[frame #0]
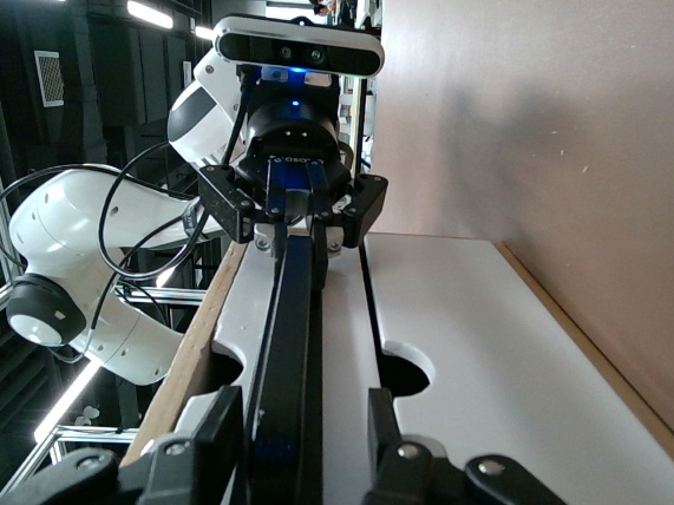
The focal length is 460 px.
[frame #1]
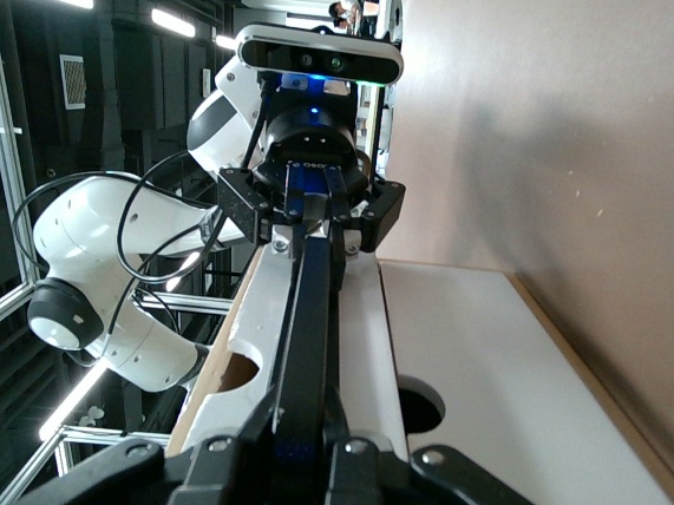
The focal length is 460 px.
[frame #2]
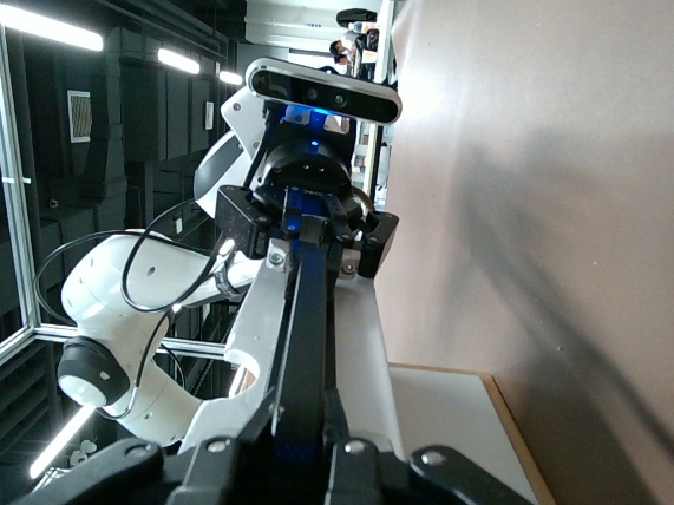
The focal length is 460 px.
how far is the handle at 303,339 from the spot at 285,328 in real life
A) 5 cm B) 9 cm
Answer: A
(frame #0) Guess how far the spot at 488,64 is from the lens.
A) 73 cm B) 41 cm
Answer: B
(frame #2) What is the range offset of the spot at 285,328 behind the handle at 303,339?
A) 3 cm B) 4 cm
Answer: B
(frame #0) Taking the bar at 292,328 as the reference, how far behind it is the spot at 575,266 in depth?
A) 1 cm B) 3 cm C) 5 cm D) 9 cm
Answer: D
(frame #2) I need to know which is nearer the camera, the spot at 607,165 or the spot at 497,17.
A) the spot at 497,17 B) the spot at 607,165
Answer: B
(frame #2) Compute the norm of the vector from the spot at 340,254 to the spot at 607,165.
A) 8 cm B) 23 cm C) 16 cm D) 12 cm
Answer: C
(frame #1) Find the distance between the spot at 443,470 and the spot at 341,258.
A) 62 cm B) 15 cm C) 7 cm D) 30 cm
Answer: B
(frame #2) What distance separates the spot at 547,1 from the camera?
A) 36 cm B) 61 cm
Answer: A
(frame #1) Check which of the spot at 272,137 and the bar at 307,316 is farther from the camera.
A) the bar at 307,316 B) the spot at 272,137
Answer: B
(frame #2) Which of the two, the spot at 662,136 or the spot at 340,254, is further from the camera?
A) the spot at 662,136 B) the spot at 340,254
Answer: B
